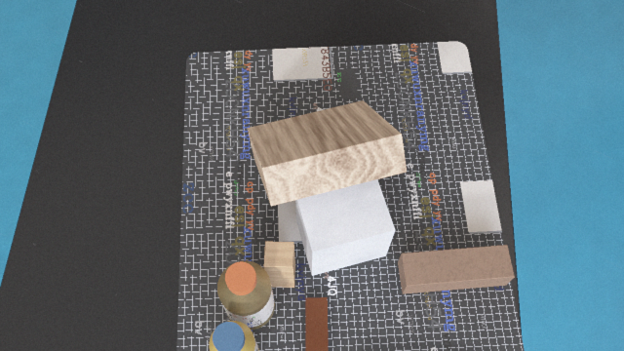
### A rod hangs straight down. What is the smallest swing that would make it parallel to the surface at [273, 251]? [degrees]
90

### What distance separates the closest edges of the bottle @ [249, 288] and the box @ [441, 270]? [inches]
5.8

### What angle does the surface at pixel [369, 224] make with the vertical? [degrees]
90

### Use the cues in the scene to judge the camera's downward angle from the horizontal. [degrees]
65

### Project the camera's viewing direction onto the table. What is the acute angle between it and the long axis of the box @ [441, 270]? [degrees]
85

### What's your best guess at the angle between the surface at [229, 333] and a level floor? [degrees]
0

